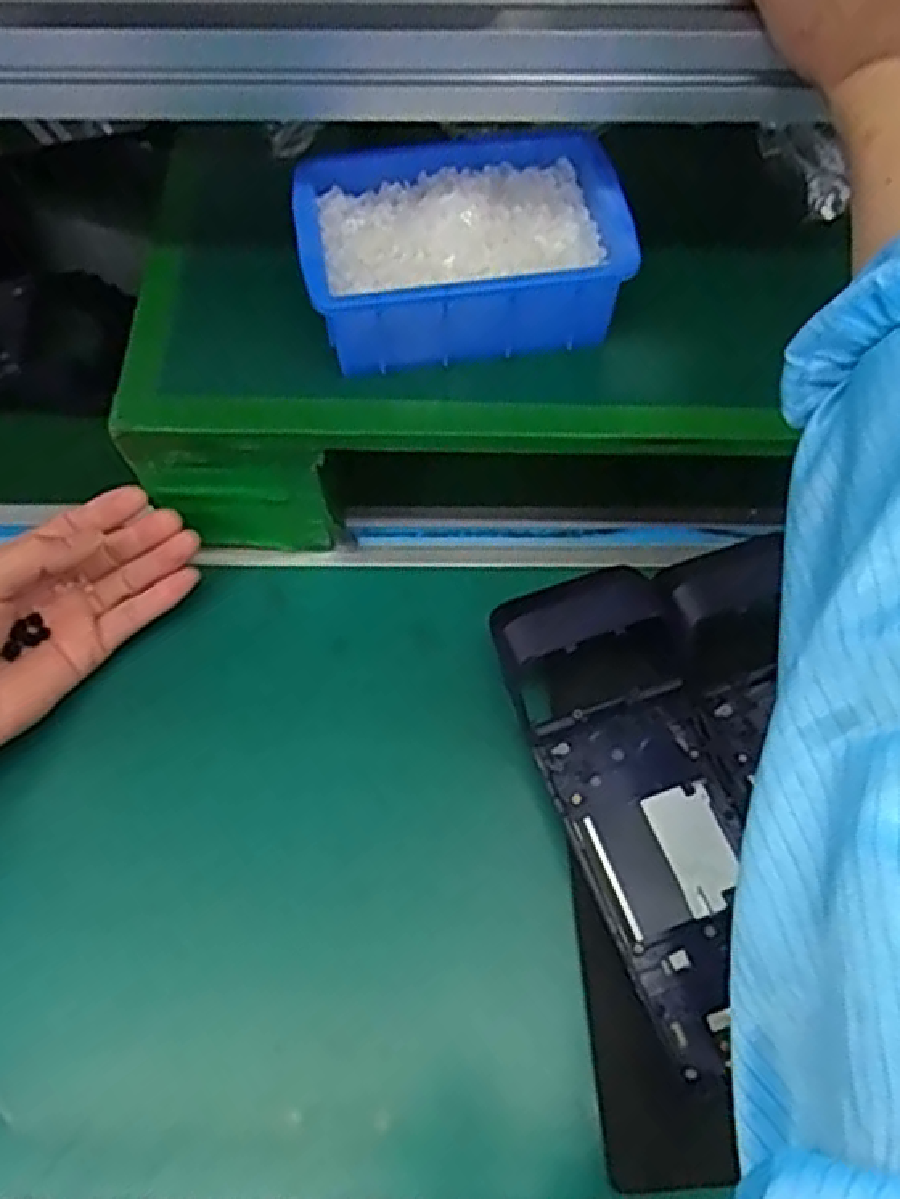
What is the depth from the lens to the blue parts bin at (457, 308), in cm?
44.5
